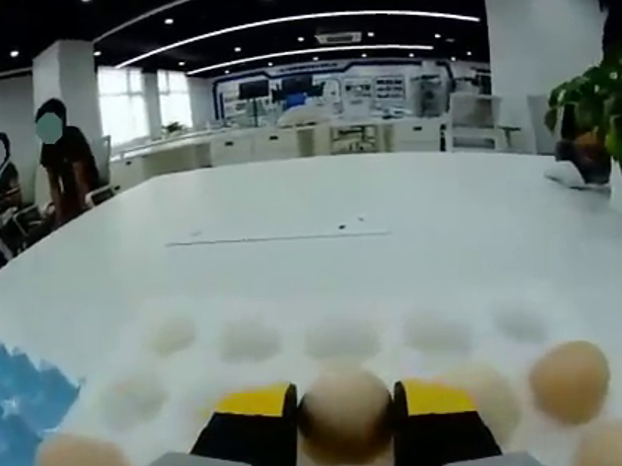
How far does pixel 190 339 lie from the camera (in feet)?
0.570

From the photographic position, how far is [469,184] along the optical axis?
1.727 feet

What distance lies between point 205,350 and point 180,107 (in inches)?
268.93

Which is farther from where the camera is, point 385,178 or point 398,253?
point 385,178

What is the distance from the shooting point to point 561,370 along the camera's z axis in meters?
0.093

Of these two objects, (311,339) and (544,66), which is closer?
(311,339)

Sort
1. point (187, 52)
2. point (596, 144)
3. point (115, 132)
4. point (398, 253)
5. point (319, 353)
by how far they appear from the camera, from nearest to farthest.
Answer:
point (319, 353) → point (398, 253) → point (596, 144) → point (115, 132) → point (187, 52)

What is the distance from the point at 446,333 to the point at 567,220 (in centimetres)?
35.3

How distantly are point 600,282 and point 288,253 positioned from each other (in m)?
0.330

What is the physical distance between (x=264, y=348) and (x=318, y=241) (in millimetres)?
209

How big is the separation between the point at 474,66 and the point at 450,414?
260.50 inches

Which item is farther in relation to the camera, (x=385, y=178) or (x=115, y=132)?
(x=115, y=132)

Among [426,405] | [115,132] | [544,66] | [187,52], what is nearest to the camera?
[426,405]

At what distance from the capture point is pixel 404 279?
0.267 meters

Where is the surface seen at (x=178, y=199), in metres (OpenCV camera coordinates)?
(-0.289, -0.073, 0.640)

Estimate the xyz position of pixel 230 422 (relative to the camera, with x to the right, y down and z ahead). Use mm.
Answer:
(-23, 52, 74)

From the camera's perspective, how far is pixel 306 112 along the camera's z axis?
2.739m

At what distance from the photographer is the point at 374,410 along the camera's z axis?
92 millimetres

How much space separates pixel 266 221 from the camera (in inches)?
17.41

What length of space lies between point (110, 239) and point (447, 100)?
307.8cm

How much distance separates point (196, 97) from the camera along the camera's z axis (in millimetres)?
5846

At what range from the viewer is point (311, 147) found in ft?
9.697

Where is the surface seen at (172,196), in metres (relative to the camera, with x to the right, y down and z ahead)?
(-0.317, -0.083, 0.668)
